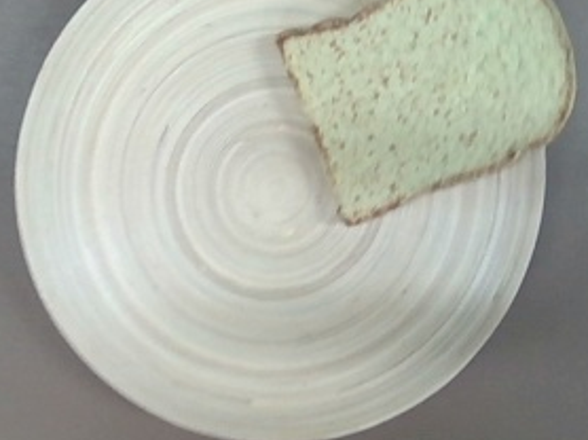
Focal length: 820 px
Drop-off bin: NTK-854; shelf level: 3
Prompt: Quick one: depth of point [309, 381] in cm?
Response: ~50.1 cm

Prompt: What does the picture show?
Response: A slice of bread with a brown crust rests over the edge of a round, pale plate with concentric rings, on a grey surface.

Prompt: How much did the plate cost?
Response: The photo can't tell me its price.

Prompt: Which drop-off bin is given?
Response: The drop-off bin is NTK-854.

